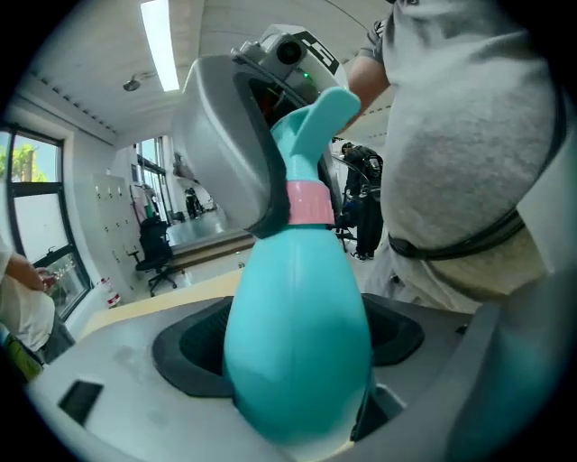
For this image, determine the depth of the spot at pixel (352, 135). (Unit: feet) The camera is 13.8 feet from the spot at pixel (352, 135).
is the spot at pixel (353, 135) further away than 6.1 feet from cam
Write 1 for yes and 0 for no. 1
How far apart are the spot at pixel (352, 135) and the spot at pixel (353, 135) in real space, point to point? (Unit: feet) Roughly 0.3 feet in a straight line.
